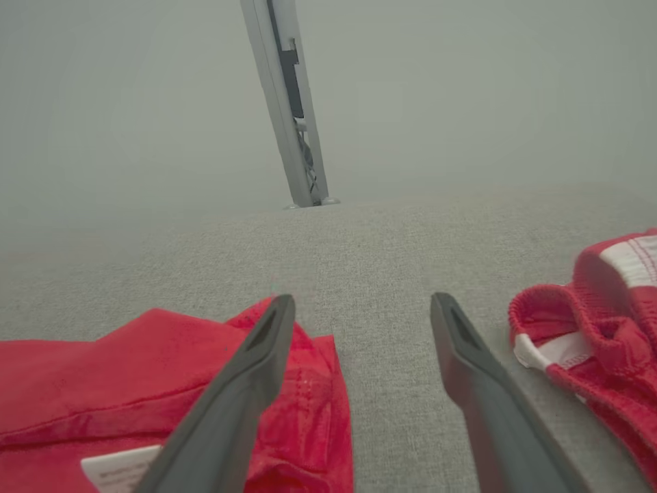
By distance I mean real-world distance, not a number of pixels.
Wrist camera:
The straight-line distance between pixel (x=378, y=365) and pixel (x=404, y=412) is 1.1 in.
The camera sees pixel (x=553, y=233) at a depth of 9.7 in.
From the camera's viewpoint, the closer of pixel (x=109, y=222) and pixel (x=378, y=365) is pixel (x=378, y=365).
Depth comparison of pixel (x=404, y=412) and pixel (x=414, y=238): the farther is pixel (x=414, y=238).
